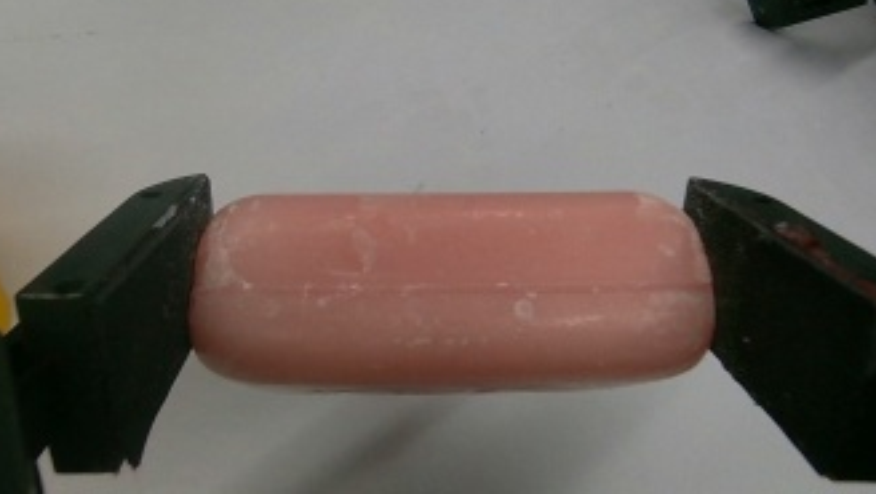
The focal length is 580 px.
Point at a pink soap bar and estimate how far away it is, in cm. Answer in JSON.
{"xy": [484, 289], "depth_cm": 7.8}
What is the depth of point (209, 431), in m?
0.156
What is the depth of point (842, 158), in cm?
21.8
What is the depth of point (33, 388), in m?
0.064
